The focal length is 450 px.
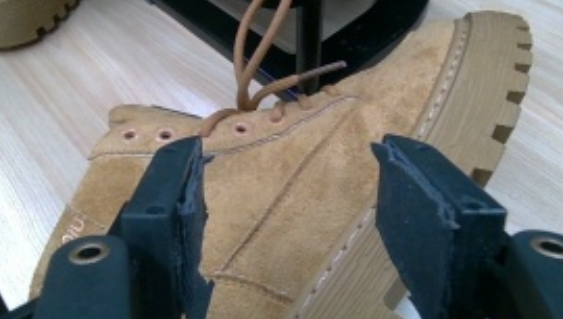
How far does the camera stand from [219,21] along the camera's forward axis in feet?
1.209

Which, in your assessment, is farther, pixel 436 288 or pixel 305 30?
pixel 305 30

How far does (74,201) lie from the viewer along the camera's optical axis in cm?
17.6

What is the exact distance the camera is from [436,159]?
0.301 feet

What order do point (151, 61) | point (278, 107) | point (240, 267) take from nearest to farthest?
1. point (240, 267)
2. point (278, 107)
3. point (151, 61)

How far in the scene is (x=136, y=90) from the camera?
13.40 inches

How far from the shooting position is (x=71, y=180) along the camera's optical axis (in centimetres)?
29.4

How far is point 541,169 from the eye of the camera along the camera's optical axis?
0.965 ft

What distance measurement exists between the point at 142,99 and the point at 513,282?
1.010 feet

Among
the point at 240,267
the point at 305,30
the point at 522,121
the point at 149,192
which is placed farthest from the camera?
the point at 522,121

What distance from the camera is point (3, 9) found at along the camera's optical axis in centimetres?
34.8

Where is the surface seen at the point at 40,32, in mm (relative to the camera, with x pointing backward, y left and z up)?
(-378, 211, 111)

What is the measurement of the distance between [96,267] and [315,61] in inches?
9.89

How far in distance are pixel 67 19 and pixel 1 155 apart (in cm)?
15.2

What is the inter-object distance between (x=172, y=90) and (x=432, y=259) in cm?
29.1

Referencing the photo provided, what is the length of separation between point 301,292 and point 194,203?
8.6cm

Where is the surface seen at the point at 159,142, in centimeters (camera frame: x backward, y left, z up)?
(-19.2, 5.3, 0.7)

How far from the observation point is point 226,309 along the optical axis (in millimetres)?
157

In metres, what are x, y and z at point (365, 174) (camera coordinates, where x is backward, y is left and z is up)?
(-0.178, -0.032, -0.005)

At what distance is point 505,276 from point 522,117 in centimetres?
28.5

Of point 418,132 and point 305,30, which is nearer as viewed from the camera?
point 418,132

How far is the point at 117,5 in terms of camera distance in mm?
404

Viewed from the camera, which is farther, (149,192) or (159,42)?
(159,42)
